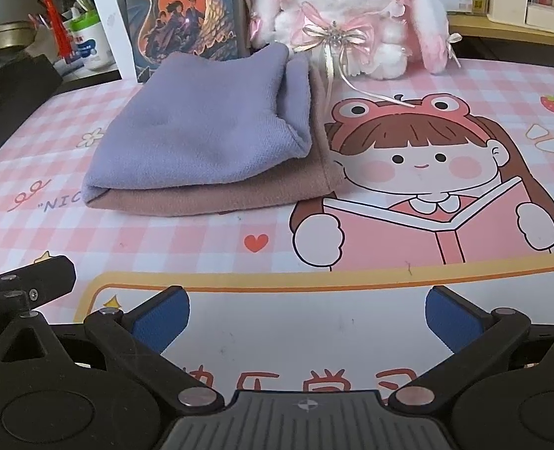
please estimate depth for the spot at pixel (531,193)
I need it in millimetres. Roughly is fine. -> 236 mm
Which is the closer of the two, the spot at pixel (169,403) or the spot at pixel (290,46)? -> the spot at pixel (169,403)
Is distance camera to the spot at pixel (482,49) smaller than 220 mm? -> no
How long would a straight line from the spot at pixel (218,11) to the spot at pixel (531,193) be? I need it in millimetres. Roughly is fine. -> 373 mm
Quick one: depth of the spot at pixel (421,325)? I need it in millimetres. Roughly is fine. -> 191 mm
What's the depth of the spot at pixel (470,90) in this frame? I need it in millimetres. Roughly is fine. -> 341 mm
